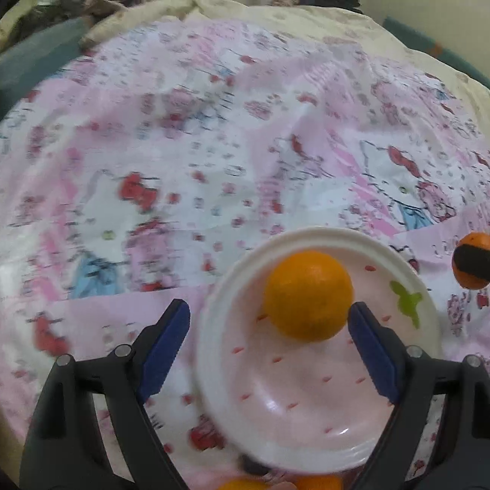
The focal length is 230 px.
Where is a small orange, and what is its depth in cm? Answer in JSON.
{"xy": [309, 291], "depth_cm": 14.1}
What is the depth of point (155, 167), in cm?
20.6
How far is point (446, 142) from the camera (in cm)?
32.8
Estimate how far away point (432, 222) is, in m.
0.229
